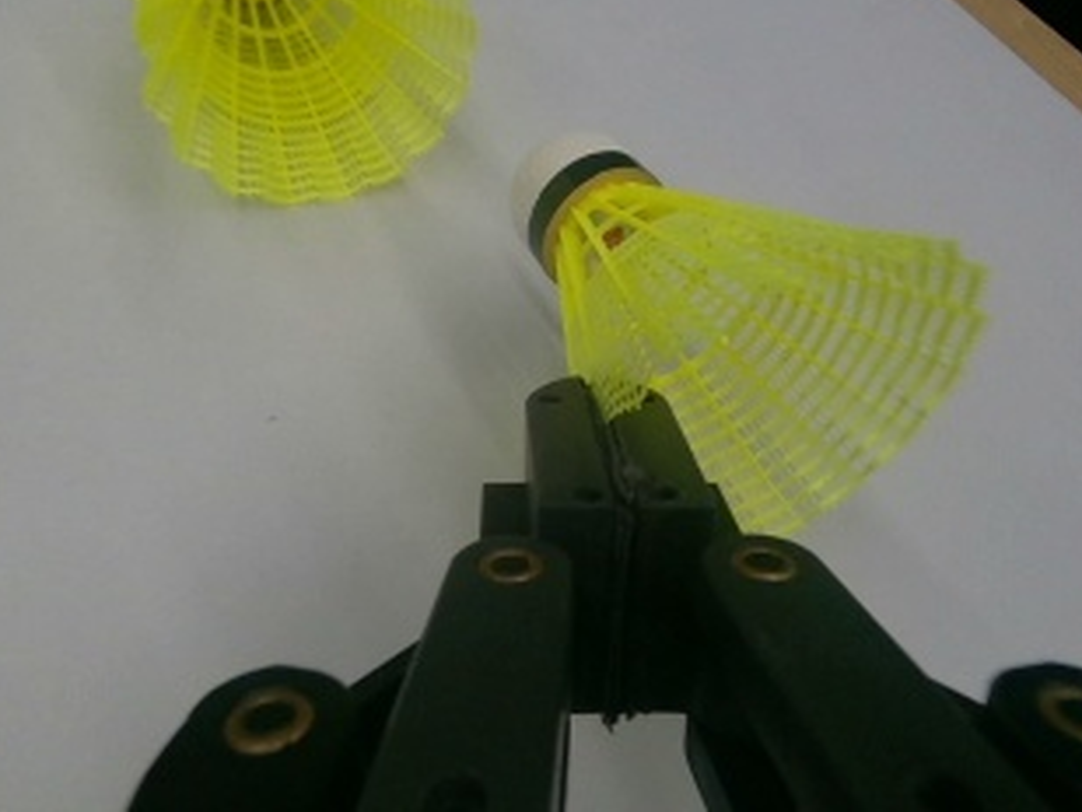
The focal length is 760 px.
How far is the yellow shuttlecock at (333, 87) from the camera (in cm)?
16.3
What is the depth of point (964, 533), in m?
0.17
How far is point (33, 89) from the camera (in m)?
0.17
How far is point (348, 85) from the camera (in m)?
0.18
